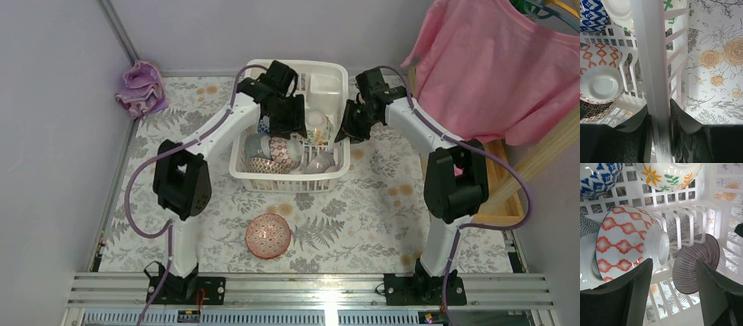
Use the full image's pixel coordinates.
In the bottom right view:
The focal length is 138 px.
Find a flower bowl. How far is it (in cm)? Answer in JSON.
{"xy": [665, 170], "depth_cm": 17.5}
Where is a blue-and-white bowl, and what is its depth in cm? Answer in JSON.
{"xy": [591, 173], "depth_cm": 14.8}
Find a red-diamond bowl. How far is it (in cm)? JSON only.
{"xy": [626, 241], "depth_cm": 14.6}
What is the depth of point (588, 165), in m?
0.142
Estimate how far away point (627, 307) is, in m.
0.074
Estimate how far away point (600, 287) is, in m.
0.073
